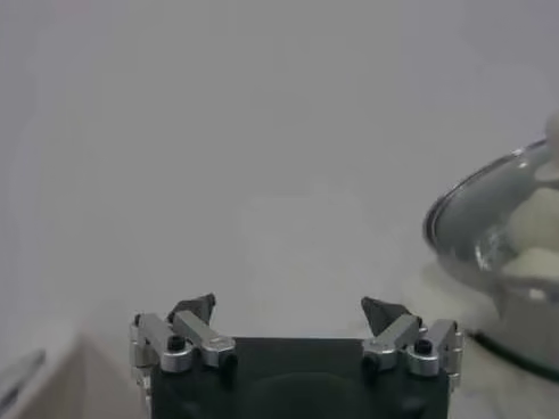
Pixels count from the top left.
- pixel (386, 182) depth estimate (millimetres): 578
- sensor-to-pixel (420, 19) distance (millimetres): 533
- pixel (80, 112) distance from viewpoint (millimetres): 527
- distance pixel (386, 182) to pixel (420, 19) (millimetres): 236
- distance between pixel (80, 112) and pixel (66, 62) (millimetres): 69
